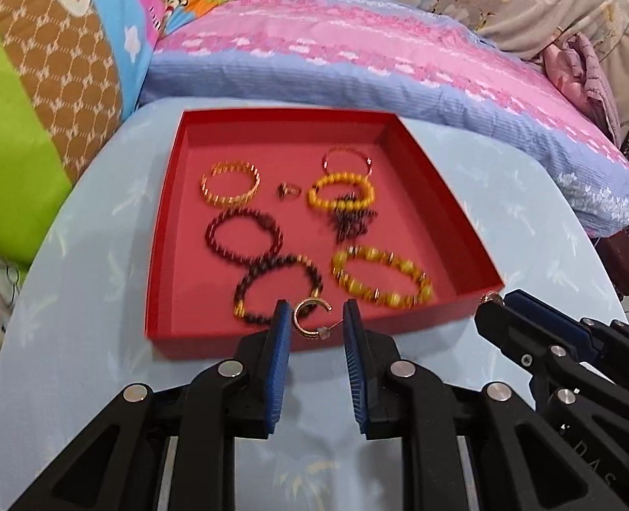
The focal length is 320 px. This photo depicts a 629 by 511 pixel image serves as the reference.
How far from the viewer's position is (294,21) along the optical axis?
1.931 feet

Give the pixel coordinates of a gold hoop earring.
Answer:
(310, 316)

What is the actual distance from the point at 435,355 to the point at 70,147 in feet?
1.321

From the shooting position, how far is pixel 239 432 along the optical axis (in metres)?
0.068

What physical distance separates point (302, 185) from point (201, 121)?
129 millimetres

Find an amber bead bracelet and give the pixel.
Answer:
[383, 275]

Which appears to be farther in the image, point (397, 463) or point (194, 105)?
point (194, 105)

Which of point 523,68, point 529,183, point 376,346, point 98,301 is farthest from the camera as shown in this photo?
point 523,68

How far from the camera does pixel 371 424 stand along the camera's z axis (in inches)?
2.68

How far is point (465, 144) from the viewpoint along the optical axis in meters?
0.416

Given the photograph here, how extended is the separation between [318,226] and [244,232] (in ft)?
0.215

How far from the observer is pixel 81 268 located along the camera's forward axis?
0.216m

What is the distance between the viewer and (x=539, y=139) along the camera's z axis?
47.3 centimetres

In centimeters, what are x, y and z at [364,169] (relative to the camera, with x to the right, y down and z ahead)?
(5.5, -9.5, 33.9)

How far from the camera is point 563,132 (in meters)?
0.517

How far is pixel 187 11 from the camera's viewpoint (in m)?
0.510

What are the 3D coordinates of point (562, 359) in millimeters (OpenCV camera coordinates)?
(91, 41, 87)

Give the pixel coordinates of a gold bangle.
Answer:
[230,185]

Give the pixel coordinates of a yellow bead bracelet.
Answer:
(341, 192)

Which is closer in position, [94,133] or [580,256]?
[94,133]

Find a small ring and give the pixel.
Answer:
(288,190)

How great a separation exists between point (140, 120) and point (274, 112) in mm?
196

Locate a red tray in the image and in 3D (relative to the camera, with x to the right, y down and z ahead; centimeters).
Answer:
[192,221], at (-10.7, -2.8, 26.3)
